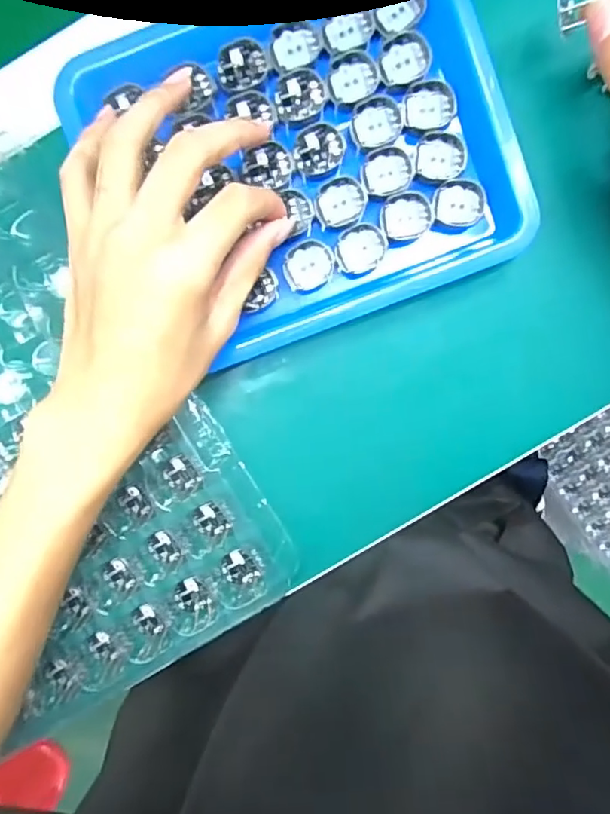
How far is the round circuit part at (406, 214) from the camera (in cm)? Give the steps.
Endpoints: (380, 217), (432, 217)
True size ≈ 2.9 cm
Size in pixels = 432 - 380 = 52 px
Focal length ≈ 560 px
Depth = focal length * true size / size in pixels = 560 * 2.9 / 52 = 31.2 cm
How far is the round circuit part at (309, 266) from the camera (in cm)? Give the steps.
Endpoints: (309, 240), (309, 292)
True size ≈ 2.9 cm
Size in pixels = 292 - 240 = 52 px
Depth = focal length * true size / size in pixels = 560 * 2.9 / 52 = 31.2 cm
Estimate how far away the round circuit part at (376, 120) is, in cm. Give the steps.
Endpoints: (376, 96), (376, 149)
True size ≈ 2.9 cm
Size in pixels = 149 - 96 = 53 px
Depth = focal length * true size / size in pixels = 560 * 2.9 / 53 = 30.6 cm
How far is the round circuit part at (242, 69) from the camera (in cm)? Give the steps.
Endpoints: (242, 38), (242, 91)
True size ≈ 2.8 cm
Size in pixels = 91 - 38 = 53 px
Depth = focal length * true size / size in pixels = 560 * 2.8 / 53 = 29.6 cm
